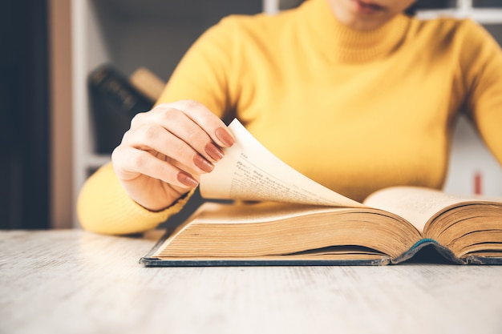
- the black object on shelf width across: 150 mm
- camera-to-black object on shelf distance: 1021 mm
